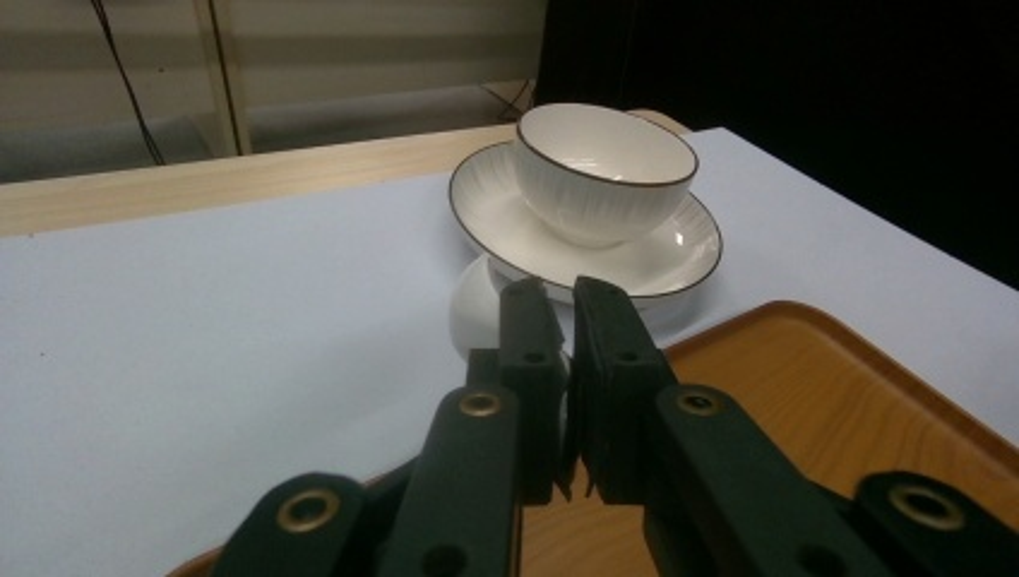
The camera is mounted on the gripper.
Input: How should the plate seen at (659,265) be displaced, using the camera's left/right, up/down and forward/back directions, so that it sits where the bowl seen at (635,186) is? Use centimeters.
Output: 3.0 cm left, 4.0 cm up and 5.9 cm back
Input: With an aperture of 25 cm, is the gripper wide enough for the bowl seen at (635,186)? (Y/N)
Output: Y
